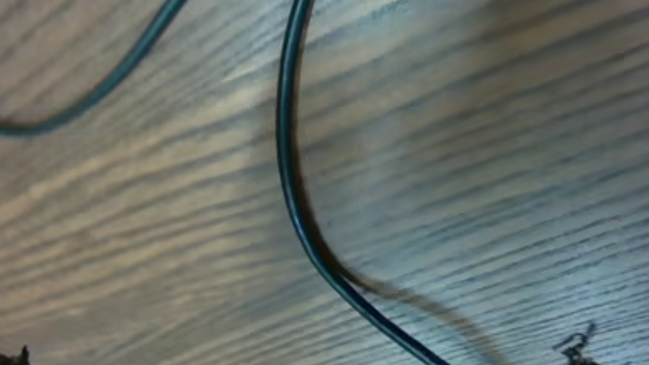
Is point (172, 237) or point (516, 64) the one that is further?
point (172, 237)

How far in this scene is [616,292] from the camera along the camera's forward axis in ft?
0.557

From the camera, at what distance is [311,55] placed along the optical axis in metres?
0.161

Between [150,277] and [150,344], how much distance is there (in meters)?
0.034

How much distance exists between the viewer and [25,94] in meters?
0.186

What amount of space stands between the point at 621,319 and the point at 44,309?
0.724 feet

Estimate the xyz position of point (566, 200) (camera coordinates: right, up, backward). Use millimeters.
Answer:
(71, -5, -162)

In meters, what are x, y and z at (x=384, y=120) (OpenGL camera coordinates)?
(0.018, 0.018, -0.164)

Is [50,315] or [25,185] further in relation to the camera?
[50,315]

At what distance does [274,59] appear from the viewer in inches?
6.44

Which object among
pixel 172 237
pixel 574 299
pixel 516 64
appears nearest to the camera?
pixel 516 64

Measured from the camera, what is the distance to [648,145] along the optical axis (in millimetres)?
152

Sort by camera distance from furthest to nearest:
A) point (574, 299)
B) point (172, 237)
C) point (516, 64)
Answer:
point (172, 237) → point (574, 299) → point (516, 64)

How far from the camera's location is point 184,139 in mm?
180

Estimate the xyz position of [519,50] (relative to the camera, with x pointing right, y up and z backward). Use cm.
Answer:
(5.3, 3.6, -14.9)

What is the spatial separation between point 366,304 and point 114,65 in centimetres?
11.7

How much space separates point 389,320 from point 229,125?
0.087m

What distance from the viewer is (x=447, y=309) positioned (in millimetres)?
184

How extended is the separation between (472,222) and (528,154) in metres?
0.027

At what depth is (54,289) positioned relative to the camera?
8.66 inches

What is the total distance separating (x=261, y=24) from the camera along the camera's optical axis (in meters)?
0.161

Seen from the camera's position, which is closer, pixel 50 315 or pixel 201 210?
pixel 201 210

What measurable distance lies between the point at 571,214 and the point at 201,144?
0.118 m
